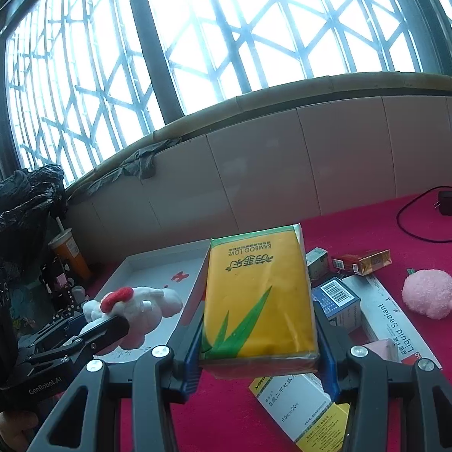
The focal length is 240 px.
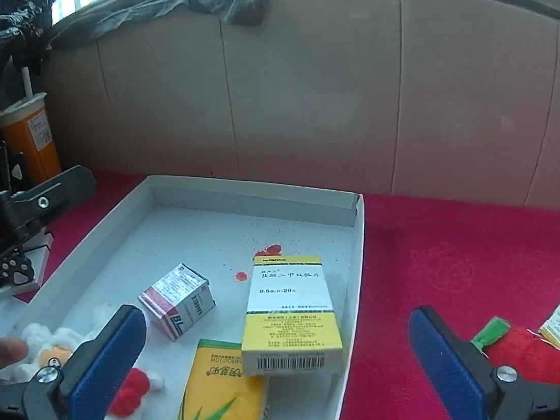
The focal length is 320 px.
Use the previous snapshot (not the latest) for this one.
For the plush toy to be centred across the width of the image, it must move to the right.
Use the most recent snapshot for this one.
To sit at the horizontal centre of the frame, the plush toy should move left.
